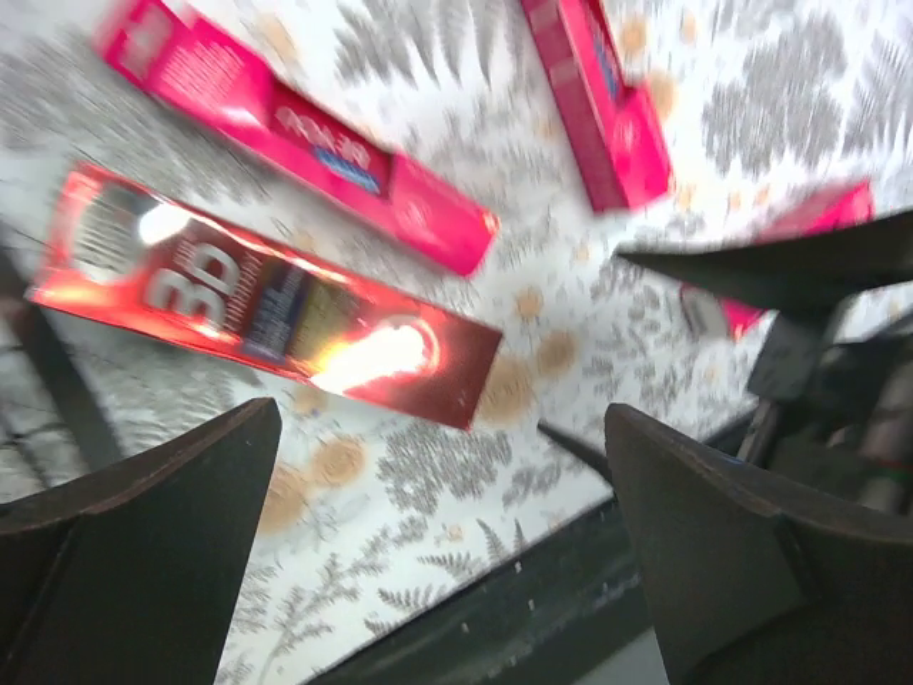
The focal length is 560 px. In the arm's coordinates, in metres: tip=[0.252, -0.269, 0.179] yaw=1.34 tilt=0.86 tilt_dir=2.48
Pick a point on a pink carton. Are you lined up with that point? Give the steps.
Pink carton: pixel (609, 120)
Where the gripper would land if lowered straight down: (332, 359)
Error right in the image ≈ 0.154 m
Error up in the image ≈ 0.122 m
Image right, in the arm's axes = (cos(yaw), sin(yaw)) = (cos(1.34), sin(1.34)) = (0.229, 0.973)
Image up, in the arm's axes = (-sin(yaw), cos(yaw)) = (-0.973, 0.229)
Move = error right · image right + error up · image up = 0.154 · (0.229, 0.973) + 0.122 · (-0.973, 0.229) = (-0.083, 0.178) m
Target = tip + move = (0.252, -0.269) + (-0.083, 0.178) = (0.169, -0.091) m
Distance to move = √((-0.083)² + 0.178²) = 0.196 m
Lined up (within 0.02 m)? 0.196 ≥ 0.02, so no
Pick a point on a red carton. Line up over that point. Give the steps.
Red carton: pixel (835, 207)
Where the gripper would land if lowered straight down: (332, 359)
Error right in the image ≈ 0.360 m
Error up in the image ≈ 0.087 m
Image right, in the arm's axes = (cos(yaw), sin(yaw)) = (cos(1.34), sin(1.34)) = (0.229, 0.973)
Image up, in the arm's axes = (-sin(yaw), cos(yaw)) = (-0.973, 0.229)
Move = error right · image right + error up · image up = 0.360 · (0.229, 0.973) + 0.087 · (-0.973, 0.229) = (-0.002, 0.370) m
Target = tip + move = (0.252, -0.269) + (-0.002, 0.370) = (0.250, 0.101) m
Distance to move = √((-0.002)² + 0.370²) = 0.370 m
Lined up already (within 0.02 m)? 0.370 ≥ 0.02, so no
